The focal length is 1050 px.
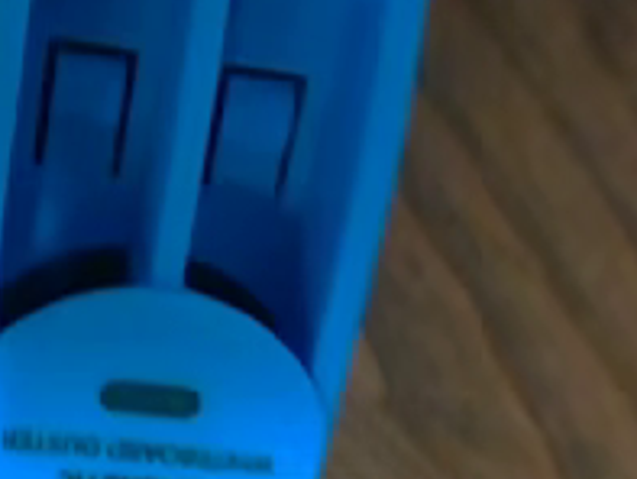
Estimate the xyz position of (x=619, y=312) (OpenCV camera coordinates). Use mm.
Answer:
(45, 12, 178)

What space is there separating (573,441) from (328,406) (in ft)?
0.193

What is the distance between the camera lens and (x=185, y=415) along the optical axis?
13.2 cm

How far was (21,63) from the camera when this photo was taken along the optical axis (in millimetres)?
119

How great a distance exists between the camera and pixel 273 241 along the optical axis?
5.59 inches

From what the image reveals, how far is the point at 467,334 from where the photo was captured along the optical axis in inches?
6.74

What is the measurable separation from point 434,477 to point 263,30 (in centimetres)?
8.1

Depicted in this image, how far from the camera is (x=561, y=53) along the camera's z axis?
16.3cm

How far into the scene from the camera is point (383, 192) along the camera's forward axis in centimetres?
13.7

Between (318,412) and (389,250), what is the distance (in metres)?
0.034

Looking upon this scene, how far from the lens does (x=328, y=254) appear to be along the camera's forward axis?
13.8 cm

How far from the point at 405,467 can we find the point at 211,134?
6.9 cm

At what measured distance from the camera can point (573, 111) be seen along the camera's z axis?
16.6cm

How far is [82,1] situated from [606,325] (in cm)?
9.8

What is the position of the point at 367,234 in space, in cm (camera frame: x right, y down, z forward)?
(0.5, 0.0, 13.7)

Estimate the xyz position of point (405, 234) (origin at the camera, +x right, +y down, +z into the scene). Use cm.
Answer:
(1.2, 0.0, 16.4)

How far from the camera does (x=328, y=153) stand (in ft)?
0.456
